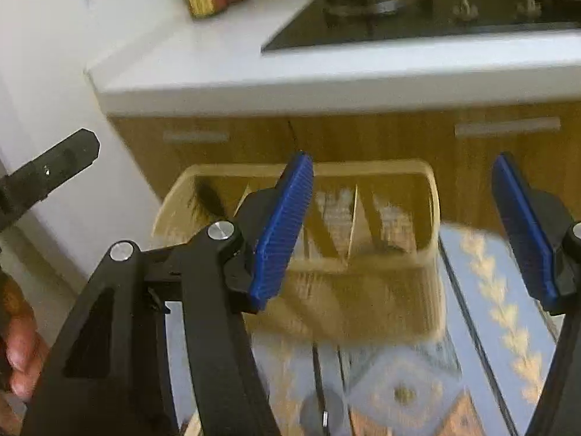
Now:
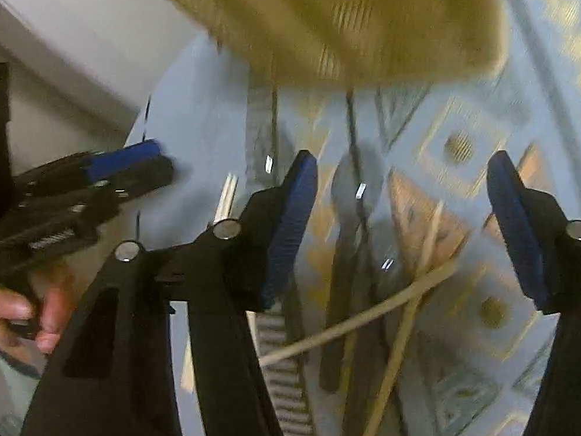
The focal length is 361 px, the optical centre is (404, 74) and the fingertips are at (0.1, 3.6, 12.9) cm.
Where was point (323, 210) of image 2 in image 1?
[293, 429]
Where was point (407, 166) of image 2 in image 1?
[363, 404]
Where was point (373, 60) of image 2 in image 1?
[336, 329]
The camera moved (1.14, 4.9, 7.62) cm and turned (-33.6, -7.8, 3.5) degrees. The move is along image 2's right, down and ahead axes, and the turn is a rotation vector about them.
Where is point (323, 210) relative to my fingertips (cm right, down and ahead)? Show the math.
Same point in image 1: (293, 429)
Lens distortion: too large to triangulate
Depth ≈ 21.5 cm
Right of the camera ≈ -5.2 cm
Down from the camera ≈ 8.7 cm
Offset = (right, down, depth) - fingertips = (-5.2, 8.7, 21.5) - (0.1, 3.6, 12.9) = (-5.3, 5.1, 8.6) cm
Would closing now pinch that exact spot? no
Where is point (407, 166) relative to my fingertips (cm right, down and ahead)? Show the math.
Same point in image 1: (363, 404)
Lens distortion: too large to triangulate
Depth ≈ 21.4 cm
Right of the camera = (x - centre x) * depth / focal length = (407 - 404) * 21.4 / 361 = 0.2 cm
Down from the camera = (y - centre y) * depth / focal length = (166 - 74) * 21.4 / 361 = 5.5 cm
Offset = (right, down, depth) - fingertips = (0.2, 5.5, 21.4) - (0.1, 3.6, 12.9) = (0.1, 1.9, 8.5) cm
Would closing now pinch that exact spot? no
